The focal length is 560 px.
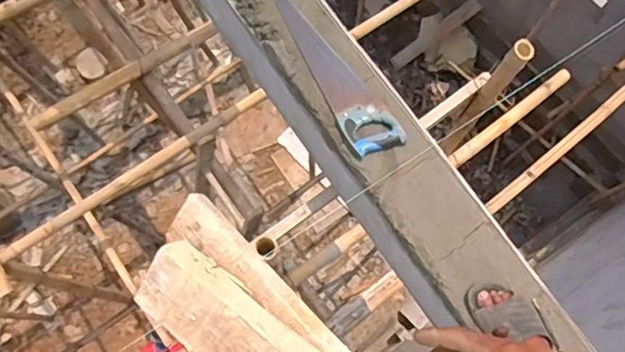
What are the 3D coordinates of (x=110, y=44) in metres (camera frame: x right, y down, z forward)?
(-0.837, -0.549, 2.392)

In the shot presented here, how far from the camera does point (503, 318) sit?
3.726 ft

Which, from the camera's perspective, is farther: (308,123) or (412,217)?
(308,123)

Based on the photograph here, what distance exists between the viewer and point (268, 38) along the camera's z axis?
1.39 metres

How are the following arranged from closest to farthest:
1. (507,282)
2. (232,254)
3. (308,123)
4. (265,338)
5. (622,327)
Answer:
(265,338), (232,254), (507,282), (308,123), (622,327)

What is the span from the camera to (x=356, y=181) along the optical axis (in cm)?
133.3

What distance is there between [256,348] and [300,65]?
1003 millimetres

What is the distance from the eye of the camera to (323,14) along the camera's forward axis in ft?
4.55

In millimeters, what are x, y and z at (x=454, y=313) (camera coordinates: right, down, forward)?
(308, 299, 1198)

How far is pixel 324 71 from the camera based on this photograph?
133.2 cm

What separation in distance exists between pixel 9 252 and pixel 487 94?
1.88m

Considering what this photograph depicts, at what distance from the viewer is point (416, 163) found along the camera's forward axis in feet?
4.16

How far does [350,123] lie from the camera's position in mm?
1291

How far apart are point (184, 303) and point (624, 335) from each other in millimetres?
2234

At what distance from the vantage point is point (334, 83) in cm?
132.0

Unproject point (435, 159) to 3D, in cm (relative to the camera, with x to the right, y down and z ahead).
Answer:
(28.1, -3.7, 126.2)

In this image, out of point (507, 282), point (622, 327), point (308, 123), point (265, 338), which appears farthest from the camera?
point (622, 327)

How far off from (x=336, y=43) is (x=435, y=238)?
522 mm

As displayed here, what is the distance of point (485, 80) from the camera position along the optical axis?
1.70m

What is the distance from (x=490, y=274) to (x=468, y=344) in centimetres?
79.8

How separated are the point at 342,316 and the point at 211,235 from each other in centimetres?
185.2

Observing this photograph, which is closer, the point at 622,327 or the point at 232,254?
the point at 232,254

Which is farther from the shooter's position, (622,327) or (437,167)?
(622,327)
